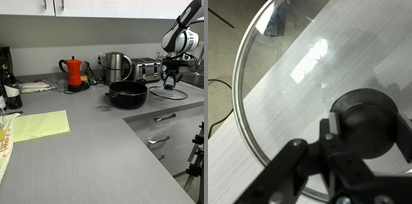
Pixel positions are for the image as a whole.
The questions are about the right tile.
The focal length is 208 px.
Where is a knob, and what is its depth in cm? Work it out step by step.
Position in the image: (368, 133)
Edge pixels: (358, 89), (380, 156)
Size in pixels = √((380 − 358)² + (156 − 89)²) = 71 px
Actual size ≈ 5.4 cm
Depth = focal length × actual size ÷ size in pixels = 208 × 5.4 ÷ 71 = 15.8 cm
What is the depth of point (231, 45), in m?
1.170
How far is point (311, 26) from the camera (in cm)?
23.8
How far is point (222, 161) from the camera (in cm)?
28.9
